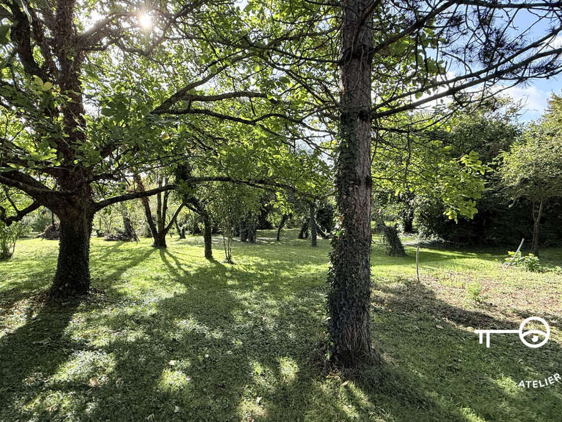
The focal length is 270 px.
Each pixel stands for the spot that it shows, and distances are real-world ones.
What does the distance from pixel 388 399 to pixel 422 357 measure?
1437 millimetres

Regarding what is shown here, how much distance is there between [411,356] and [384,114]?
383 cm

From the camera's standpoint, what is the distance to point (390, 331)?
18.6 ft

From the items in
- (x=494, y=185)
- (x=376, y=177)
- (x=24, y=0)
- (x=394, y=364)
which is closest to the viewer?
(x=24, y=0)

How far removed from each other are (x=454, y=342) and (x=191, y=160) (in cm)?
604

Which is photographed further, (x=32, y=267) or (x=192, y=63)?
(x=32, y=267)

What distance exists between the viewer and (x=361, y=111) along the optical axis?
3814 millimetres

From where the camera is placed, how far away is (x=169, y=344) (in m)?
4.49

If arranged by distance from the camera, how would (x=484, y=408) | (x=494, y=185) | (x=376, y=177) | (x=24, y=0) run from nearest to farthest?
(x=24, y=0)
(x=484, y=408)
(x=376, y=177)
(x=494, y=185)

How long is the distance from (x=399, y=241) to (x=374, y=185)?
489 inches

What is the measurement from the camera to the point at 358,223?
12.4 feet

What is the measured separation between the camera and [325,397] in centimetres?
352

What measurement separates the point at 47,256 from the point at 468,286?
1795cm

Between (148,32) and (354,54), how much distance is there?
163 inches

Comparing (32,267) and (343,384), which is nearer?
(343,384)

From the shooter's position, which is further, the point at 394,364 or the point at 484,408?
the point at 394,364

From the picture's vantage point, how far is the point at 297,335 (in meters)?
5.21

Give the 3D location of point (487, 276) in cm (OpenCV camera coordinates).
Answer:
(713, 229, 1064)

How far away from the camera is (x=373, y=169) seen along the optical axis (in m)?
6.20

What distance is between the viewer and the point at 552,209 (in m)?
18.9

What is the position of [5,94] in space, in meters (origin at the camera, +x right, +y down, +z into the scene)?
(-2.39, -1.02, 2.01)

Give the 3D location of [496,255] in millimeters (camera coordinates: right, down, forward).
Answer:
(12280, 2579, 17659)

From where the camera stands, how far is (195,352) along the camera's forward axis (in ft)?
14.1
